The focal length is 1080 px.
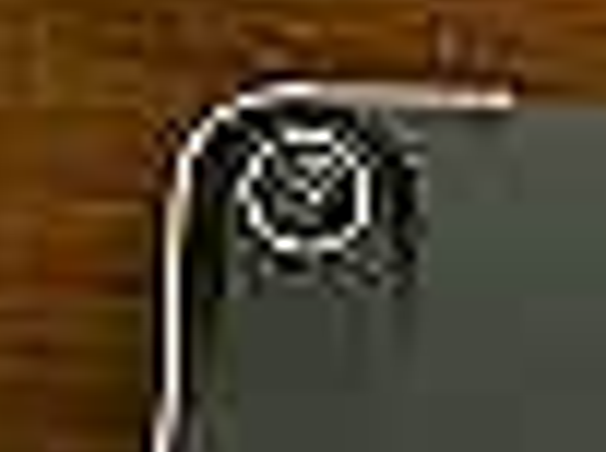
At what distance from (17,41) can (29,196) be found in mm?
107

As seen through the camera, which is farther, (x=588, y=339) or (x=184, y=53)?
(x=184, y=53)

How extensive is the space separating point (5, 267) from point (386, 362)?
368mm

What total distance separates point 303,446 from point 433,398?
0.056 m

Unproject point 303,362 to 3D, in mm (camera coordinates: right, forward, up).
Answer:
(1, 438, -55)

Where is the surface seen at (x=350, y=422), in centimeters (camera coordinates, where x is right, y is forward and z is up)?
(1.9, 43.1, -7.9)

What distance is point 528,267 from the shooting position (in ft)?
1.487

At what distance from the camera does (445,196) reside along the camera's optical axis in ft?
1.515

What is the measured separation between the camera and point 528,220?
46.0cm

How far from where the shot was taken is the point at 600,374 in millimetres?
438

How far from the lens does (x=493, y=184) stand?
0.465 meters

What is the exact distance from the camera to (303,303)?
0.445 metres

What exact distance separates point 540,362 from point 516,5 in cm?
42.1

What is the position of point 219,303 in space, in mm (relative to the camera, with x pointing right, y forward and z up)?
(-32, 445, -31)

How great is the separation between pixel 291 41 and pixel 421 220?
351mm

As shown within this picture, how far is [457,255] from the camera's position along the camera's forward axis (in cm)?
45.4

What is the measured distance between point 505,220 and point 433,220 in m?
0.031

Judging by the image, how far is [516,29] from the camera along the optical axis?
791mm

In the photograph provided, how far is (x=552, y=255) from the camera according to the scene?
455mm
